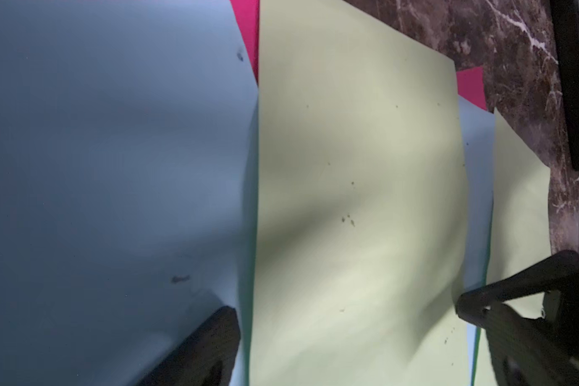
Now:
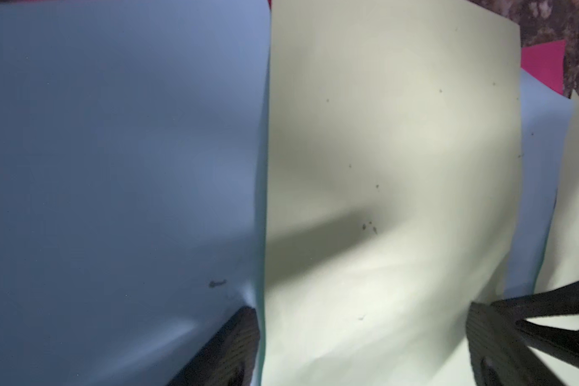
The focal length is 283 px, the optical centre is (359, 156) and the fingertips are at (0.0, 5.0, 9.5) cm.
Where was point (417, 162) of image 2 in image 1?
[385, 164]
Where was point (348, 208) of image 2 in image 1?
[329, 202]
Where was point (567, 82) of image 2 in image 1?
[490, 105]
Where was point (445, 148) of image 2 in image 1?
[406, 154]
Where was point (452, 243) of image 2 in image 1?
[419, 238]
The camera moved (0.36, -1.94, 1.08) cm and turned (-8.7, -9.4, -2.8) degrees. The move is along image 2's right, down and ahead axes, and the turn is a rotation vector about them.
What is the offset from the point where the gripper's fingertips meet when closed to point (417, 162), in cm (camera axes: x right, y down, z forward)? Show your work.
Same point in image 1: (385, 164)
Lens distortion: small
Without the rotation = (385, 164) rotated by (8.7, 9.4, 2.8) degrees = (434, 123)
Shift in y = 123 − 162 = -39 px
Pixels from centre = 123 − 156 = -33 px
Depth = (focal length × move down − pixels from centre × move ahead) ÷ shift = (283 × (-1.94) − (-33) × 1.08) ÷ (-39) = (-549.02 − (-35.64)) ÷ (-39) = -513.38 ÷ (-39) = 13.2 cm
Right of the camera = (x − centre x) × depth ÷ focal length = (417 − 359) × 13.2 ÷ 283 = 2.7 cm
Down from the camera = (y − centre y) × depth ÷ focal length = (162 − 156) × 13.2 ÷ 283 = 0.3 cm
From the fingertips = (right, down, depth) − fingertips = (2.7, 0.3, 13.2) − (0.0, 5.0, 9.5) = (2.7, -4.7, 3.7) cm
Would closing now pinch that exact spot? no
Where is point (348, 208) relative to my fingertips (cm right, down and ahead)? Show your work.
Same point in image 1: (329, 202)
Lens distortion: small
Without the rotation = (329, 202) rotated by (8.7, 9.4, 2.8) degrees = (375, 158)
Shift in y = 158 − 208 = -50 px
Pixels from centre = 158 − 156 = 2 px
Depth = (focal length × move down − pixels from centre × move ahead) ÷ shift = (283 × (-1.94) − 2 × 1.08) ÷ (-50) = (-549.02 − 2.16) ÷ (-50) = -551.18 ÷ (-50) = 11.0 cm
Right of the camera = (x − centre x) × depth ÷ focal length = (348 − 359) × 11.0 ÷ 283 = -0.4 cm
Down from the camera = (y − centre y) × depth ÷ focal length = (208 − 156) × 11.0 ÷ 283 = 2.0 cm
From the fingertips = (right, down, depth) − fingertips = (-0.4, 2.0, 11.0) − (0.0, 5.0, 9.5) = (-0.4, -3.0, 1.5) cm
Would closing now pinch that exact spot? no
